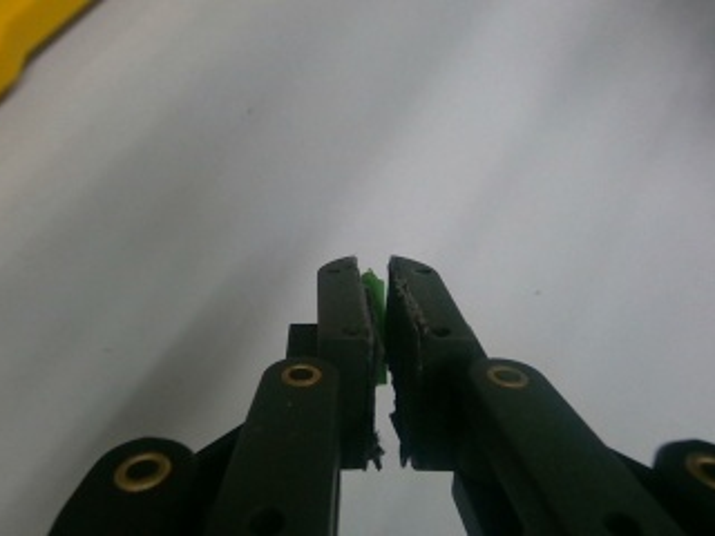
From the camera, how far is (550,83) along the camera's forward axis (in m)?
0.217

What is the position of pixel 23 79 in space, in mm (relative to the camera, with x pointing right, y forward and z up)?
(-123, 170, 69)

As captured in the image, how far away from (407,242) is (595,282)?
0.246 feet

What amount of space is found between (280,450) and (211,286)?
115 millimetres

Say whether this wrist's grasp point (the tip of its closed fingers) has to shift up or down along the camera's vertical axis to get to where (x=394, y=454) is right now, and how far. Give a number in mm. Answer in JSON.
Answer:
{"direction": "down", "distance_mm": 53}

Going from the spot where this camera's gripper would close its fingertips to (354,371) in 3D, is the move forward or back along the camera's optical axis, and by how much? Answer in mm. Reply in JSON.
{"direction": "back", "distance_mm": 36}

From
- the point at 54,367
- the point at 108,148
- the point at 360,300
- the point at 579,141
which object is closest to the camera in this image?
the point at 360,300

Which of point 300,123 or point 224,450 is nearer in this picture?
point 224,450

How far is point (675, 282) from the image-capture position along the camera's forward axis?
0.648 feet

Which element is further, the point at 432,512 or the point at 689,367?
the point at 689,367

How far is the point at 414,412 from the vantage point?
80 mm

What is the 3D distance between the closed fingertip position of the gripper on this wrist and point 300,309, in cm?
5.8

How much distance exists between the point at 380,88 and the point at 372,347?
0.149m

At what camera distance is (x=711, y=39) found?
0.796 ft

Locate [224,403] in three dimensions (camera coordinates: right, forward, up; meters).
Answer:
(-0.043, 0.153, -0.043)

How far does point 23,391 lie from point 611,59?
27.0cm

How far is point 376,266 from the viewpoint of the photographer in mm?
176

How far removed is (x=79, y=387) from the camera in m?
0.145

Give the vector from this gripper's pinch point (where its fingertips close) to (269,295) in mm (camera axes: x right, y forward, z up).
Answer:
(-34, 52, -2)

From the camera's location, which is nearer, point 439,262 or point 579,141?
point 439,262

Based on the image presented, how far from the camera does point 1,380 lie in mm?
141

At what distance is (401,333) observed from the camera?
0.089m

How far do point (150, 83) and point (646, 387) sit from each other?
0.217 m

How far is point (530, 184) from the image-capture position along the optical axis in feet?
0.653

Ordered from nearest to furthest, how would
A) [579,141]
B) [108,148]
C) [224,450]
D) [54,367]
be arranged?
[224,450] → [54,367] → [108,148] → [579,141]

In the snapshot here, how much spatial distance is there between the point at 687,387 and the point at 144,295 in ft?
0.649

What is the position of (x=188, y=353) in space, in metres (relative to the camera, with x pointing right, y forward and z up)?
(-0.055, 0.155, -0.028)
